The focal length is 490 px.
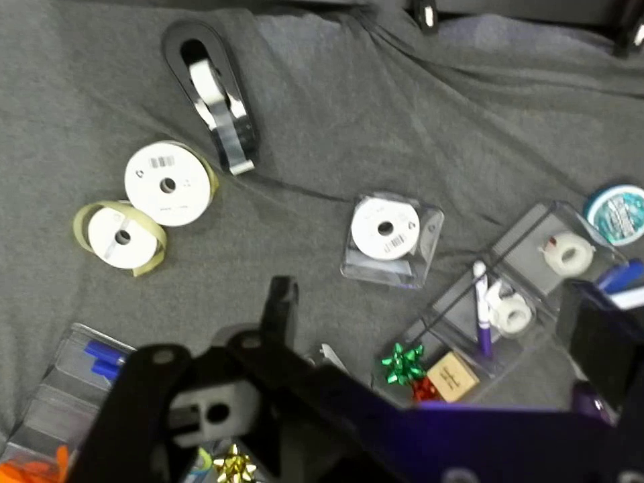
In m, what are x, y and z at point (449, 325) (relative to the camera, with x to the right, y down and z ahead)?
(0.178, 0.117, 0.681)

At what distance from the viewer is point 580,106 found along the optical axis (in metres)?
0.58

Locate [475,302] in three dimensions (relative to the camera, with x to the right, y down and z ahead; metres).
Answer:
(0.210, 0.083, 0.666)

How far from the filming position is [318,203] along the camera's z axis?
2.050ft

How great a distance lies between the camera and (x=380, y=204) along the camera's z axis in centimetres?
58.3

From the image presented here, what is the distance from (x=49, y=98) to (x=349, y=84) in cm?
34.9

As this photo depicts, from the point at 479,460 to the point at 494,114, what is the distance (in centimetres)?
57.8

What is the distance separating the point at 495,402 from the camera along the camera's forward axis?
726 mm

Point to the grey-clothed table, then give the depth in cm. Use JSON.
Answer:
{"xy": [288, 234], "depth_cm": 63.9}

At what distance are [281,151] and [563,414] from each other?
0.54 metres

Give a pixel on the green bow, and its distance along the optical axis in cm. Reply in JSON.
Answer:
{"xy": [403, 363], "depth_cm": 68.4}

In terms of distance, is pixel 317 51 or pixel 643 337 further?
pixel 317 51

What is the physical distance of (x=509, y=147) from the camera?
0.60 metres

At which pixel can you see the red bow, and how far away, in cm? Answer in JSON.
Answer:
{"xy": [424, 389], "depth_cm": 69.2}

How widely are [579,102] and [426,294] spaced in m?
0.30

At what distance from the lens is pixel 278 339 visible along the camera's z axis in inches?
4.87

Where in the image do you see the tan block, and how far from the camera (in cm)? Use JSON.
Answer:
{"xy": [453, 377], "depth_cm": 66.4}

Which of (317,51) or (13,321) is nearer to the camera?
(317,51)

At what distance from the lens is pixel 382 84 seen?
0.58 meters

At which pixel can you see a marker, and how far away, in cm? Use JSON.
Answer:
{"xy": [481, 308], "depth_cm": 65.6}

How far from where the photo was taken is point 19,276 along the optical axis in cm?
66.6

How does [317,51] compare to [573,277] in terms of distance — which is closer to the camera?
[317,51]
